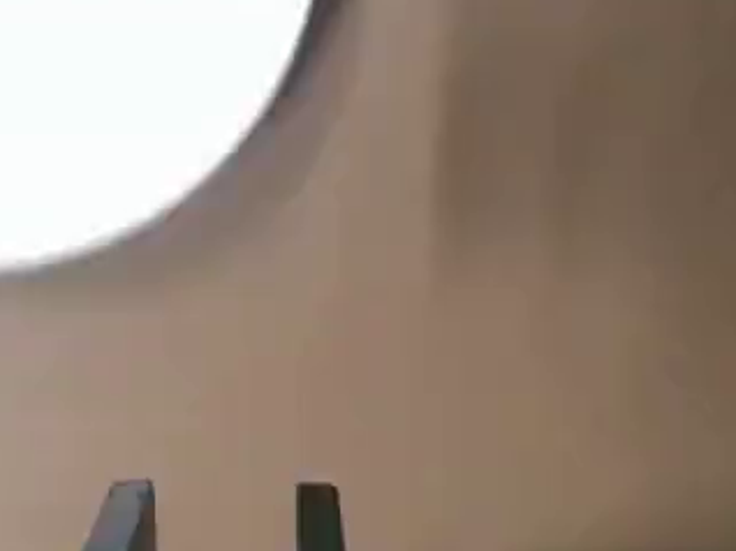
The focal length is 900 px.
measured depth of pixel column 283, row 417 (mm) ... 282
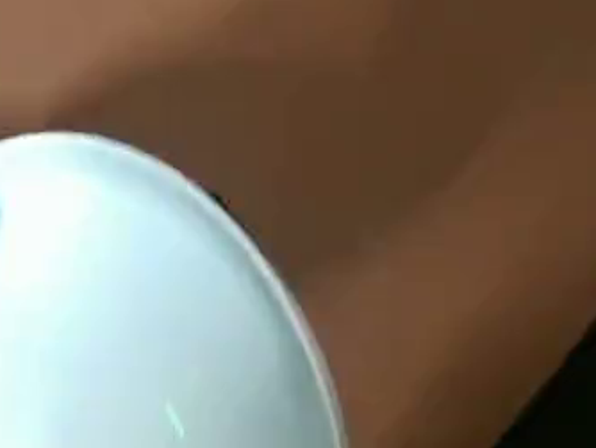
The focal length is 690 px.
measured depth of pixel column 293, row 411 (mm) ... 152
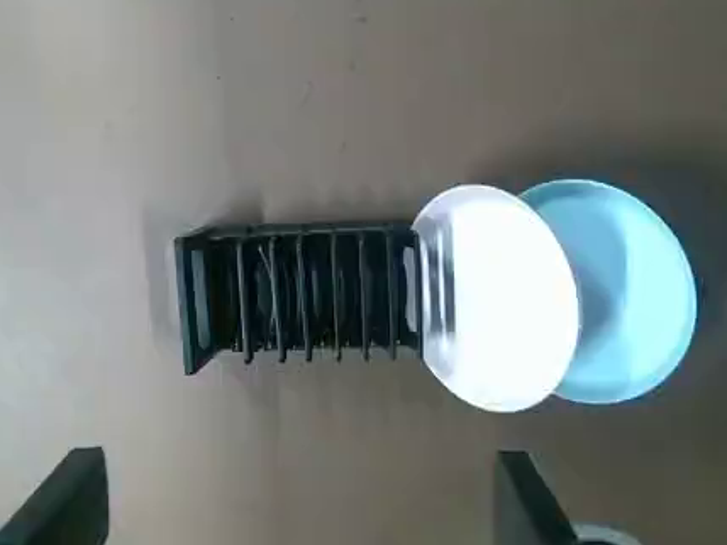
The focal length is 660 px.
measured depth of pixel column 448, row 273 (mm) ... 587
